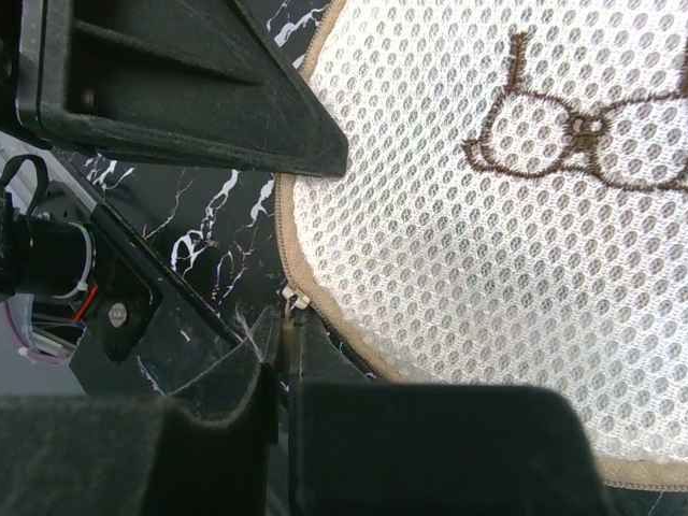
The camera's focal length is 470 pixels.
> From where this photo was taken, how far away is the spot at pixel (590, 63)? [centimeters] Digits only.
12.2
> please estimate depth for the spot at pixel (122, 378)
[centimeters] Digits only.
35.2
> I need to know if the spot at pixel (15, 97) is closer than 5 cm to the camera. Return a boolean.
false
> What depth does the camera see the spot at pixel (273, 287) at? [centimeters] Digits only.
29.7
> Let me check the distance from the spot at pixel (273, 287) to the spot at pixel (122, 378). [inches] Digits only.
6.2
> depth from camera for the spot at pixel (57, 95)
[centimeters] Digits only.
10.3
